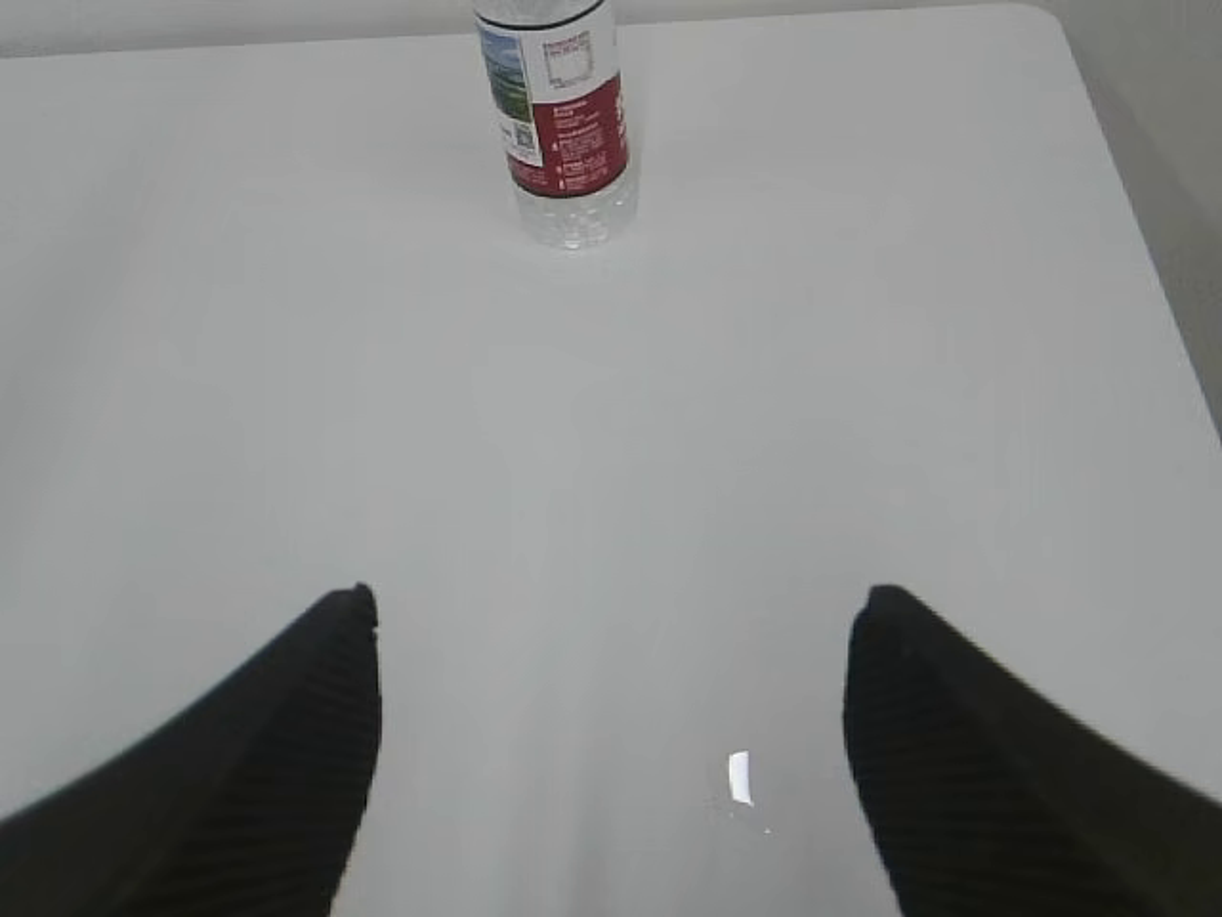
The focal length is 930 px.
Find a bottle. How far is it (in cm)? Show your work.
Location: (548, 48)
Endpoints: (501, 128), (624, 110)
Span in pixels = √((624 − 501)² + (128 − 110)²) = 124 px
True span ≈ 5.9 cm
Distance = focal length × true span / span in pixels = 930 × 5.9 / 124 = 44.2 cm
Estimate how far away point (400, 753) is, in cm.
33.9
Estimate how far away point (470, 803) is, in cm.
32.6
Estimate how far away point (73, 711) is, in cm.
36.2
